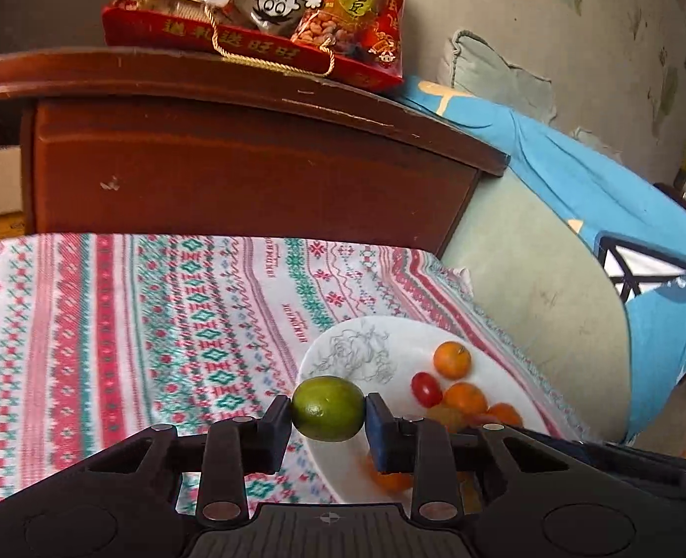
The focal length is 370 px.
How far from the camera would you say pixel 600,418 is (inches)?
11.5 inches.
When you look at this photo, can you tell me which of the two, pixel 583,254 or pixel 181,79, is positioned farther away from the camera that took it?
Pixel 583,254.
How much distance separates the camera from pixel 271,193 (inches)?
11.7 inches.
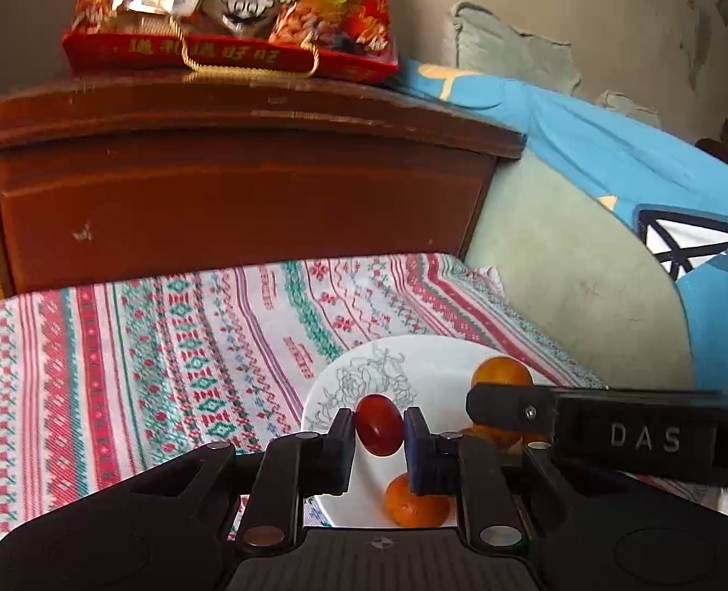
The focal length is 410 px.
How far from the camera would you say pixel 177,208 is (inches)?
9.9 inches.
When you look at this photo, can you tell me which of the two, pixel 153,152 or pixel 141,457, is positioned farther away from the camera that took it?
Pixel 153,152.
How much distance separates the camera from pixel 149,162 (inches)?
8.8 inches.
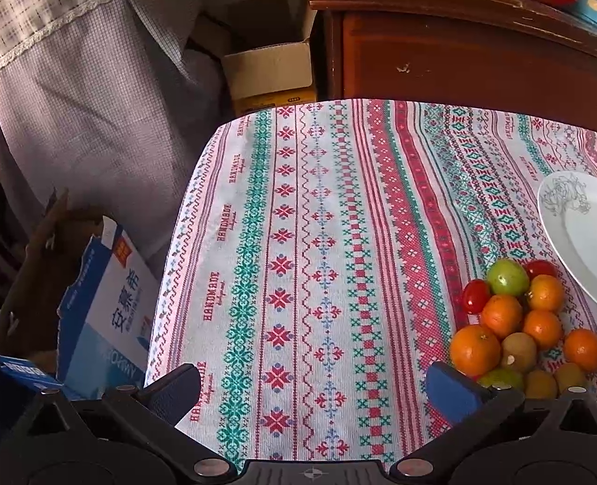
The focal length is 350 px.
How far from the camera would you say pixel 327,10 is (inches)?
11.0 inches.
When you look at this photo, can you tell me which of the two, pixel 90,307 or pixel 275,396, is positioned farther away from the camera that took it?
Pixel 90,307.
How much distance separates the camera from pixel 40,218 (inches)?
16.7 inches.
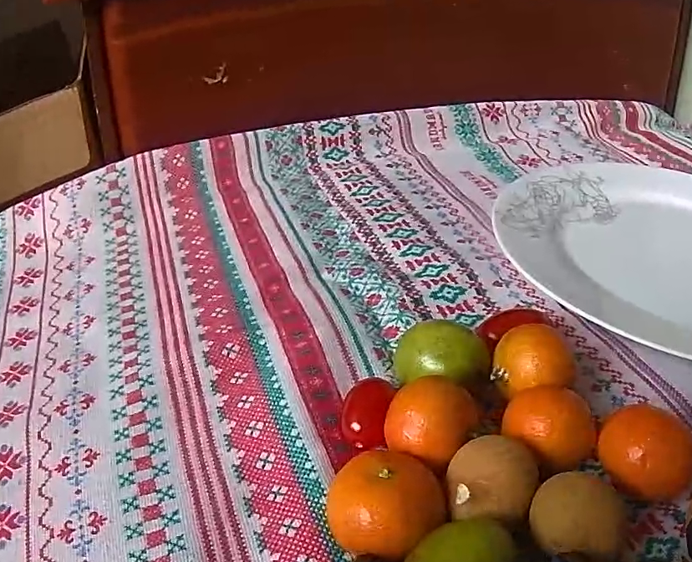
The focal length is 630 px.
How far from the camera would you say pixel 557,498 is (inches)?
5.7 inches.
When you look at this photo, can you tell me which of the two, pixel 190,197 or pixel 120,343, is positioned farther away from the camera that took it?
Pixel 190,197.
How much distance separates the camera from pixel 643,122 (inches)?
18.2 inches.
